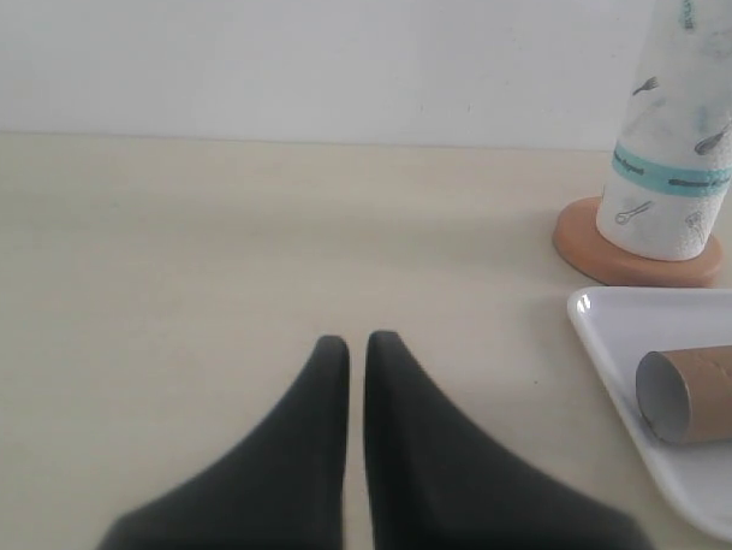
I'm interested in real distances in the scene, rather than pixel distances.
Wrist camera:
(1) The spot at <277, 166> and the spot at <286, 353>: distance? Answer in a sentence.
Solution: The distance separating the spot at <277, 166> and the spot at <286, 353> is roughly 28.9cm.
(2) Next: the spot at <317, 122> or the spot at <286, 353>, which is closer to the camera? Answer in a sentence.
Solution: Depth-wise, of the spot at <317, 122> and the spot at <286, 353>, the nearer is the spot at <286, 353>.
(3) How far off is the spot at <381, 216> from whoever took this picture? Answer in a sentence.
Solution: From the viewpoint of this photo, the spot at <381, 216> is 54.8cm away.
(4) What's the distance to the spot at <166, 457> from the camera position? Tell me briefly.
Solution: The spot at <166, 457> sits 32.4cm from the camera.
(5) Need depth of the spot at <277, 166> from the camera. Answer in a sentence.
Solution: The spot at <277, 166> has a depth from the camera of 62.5cm.
